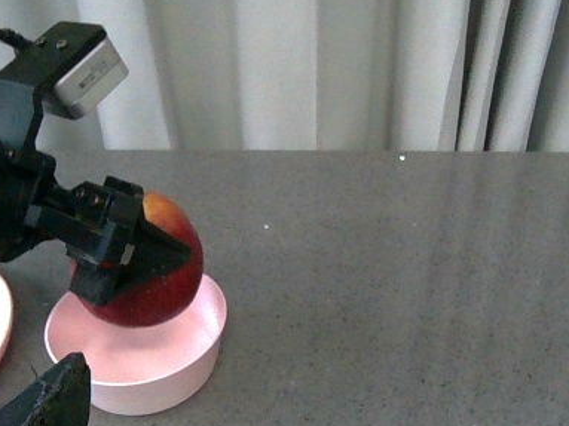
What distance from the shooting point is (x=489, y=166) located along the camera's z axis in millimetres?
693

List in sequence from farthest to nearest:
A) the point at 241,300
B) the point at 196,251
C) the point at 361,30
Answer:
the point at 361,30
the point at 241,300
the point at 196,251

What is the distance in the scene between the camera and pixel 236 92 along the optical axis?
0.713 m

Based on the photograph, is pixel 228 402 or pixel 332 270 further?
pixel 332 270

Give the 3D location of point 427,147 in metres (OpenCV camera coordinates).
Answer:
(0.171, -0.078, 0.713)

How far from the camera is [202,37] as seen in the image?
68.6 cm

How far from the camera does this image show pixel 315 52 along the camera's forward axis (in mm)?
653

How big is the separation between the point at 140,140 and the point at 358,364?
44.5cm

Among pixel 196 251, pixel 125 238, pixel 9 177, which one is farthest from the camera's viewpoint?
pixel 196 251

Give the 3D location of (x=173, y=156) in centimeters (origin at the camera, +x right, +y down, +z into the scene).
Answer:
(-13.6, -6.8, 72.6)

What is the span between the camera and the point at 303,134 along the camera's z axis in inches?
28.17

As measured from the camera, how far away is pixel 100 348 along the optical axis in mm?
425

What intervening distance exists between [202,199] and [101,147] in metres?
0.221

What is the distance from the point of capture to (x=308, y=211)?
0.604 m

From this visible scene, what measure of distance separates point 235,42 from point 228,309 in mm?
340

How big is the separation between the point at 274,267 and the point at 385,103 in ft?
0.966

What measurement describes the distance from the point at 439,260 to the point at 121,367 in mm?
286

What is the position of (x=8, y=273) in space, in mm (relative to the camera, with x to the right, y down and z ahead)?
(-242, 53, 514)

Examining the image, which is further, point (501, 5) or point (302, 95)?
point (302, 95)

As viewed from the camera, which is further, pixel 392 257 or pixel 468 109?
pixel 468 109

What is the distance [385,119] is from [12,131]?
0.518 m

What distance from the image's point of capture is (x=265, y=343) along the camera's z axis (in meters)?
0.437

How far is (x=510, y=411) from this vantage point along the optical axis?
379 millimetres
